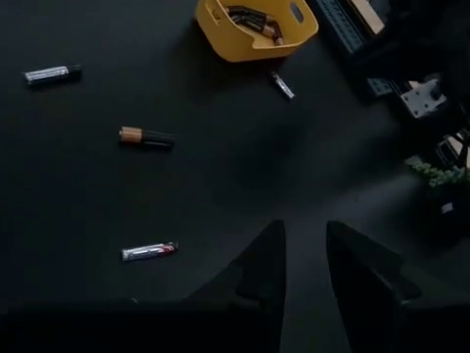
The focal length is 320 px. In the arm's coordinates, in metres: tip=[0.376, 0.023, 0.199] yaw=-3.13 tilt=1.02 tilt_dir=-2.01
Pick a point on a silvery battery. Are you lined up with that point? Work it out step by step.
Silvery battery: pixel (149, 251)
Going straight down, the gripper lands at: (148, 306)
Gap right in the picture ≈ -0.010 m
Gap up in the picture ≈ 0.040 m
Picture right, in the arm's axes = (cos(yaw), sin(yaw)) = (cos(-3.13), sin(-3.13)) = (-1.000, -0.012)
Picture up, in the arm's axes = (-sin(yaw), cos(yaw)) = (0.012, -1.000)
Move = gap right * picture right + gap up * picture up = -0.010 * (-1.000, -0.012) + 0.040 * (0.012, -1.000) = (0.010, -0.040) m
New position = tip + move = (0.376, 0.023) + (0.010, -0.040) = (0.386, -0.017) m
Distance to move = sqrt(0.010^2 + (-0.040)^2) = 0.041 m
Lined up (within 0.02 m)? 0.041 >= 0.02, so no
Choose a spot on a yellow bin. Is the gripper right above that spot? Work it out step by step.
Yellow bin: pixel (238, 43)
Going straight down, the gripper lands at: (148, 306)
Gap right in the picture ≈ 0.031 m
Gap up in the picture ≈ 0.282 m
Picture right, in the arm's axes = (cos(yaw), sin(yaw)) = (cos(-3.13), sin(-3.13)) = (-1.000, -0.012)
Picture up, in the arm's axes = (-sin(yaw), cos(yaw)) = (0.012, -1.000)
Move = gap right * picture right + gap up * picture up = 0.031 * (-1.000, -0.012) + 0.282 * (0.012, -1.000) = (-0.028, -0.282) m
New position = tip + move = (0.376, 0.023) + (-0.028, -0.282) = (0.348, -0.259) m
Distance to move = sqrt((-0.028)^2 + (-0.282)^2) = 0.283 m
Lined up (within 0.02 m)? 0.283 >= 0.02, so no
